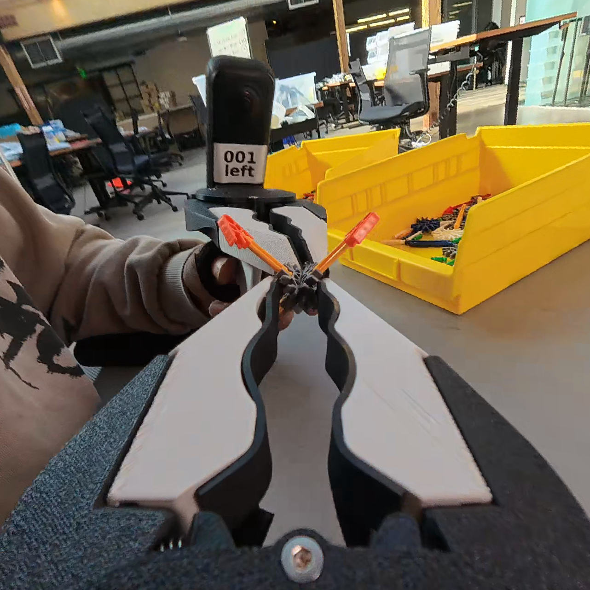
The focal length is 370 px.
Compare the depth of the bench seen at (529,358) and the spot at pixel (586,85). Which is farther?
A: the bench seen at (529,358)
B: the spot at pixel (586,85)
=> B
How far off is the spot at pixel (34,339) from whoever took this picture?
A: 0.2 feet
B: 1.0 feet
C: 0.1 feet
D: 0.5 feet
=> B
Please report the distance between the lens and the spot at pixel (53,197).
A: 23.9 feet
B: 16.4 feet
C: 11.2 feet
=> C
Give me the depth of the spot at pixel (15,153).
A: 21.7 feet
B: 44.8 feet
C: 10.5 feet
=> C
